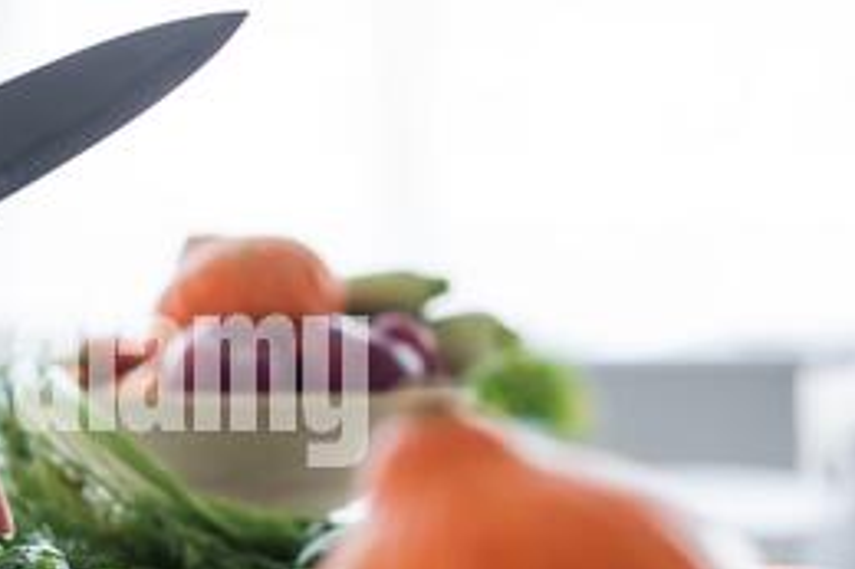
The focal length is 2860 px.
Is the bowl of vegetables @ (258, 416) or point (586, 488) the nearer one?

Point (586, 488).

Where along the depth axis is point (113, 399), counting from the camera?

1452 mm.

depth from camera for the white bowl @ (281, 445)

1410 mm.

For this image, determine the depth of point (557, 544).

850 mm.

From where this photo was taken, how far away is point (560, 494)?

861 mm.

